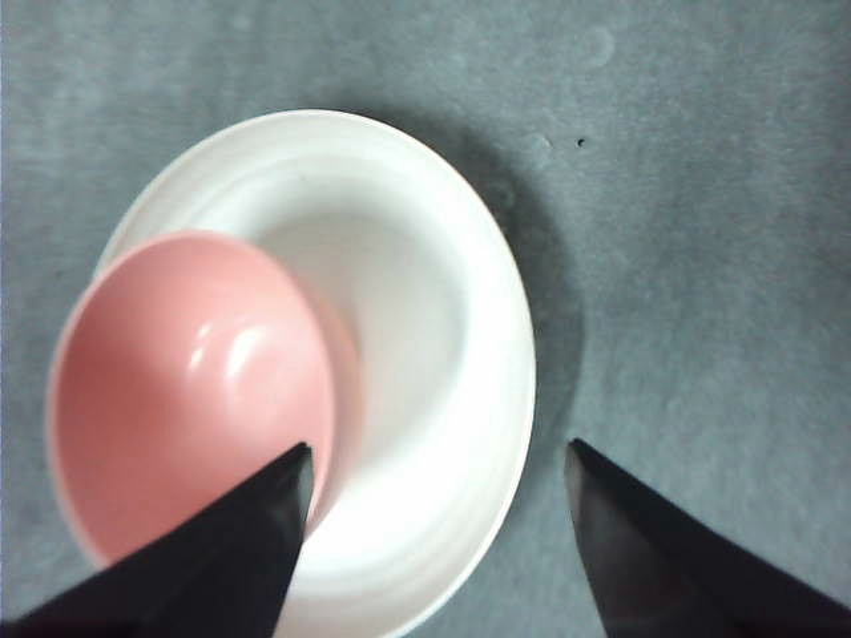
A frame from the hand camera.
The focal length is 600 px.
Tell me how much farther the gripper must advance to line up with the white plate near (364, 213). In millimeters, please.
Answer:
143 millimeters
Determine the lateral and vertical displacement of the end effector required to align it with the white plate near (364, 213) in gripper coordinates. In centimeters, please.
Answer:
3.0 centimeters left, then 2.3 centimeters up
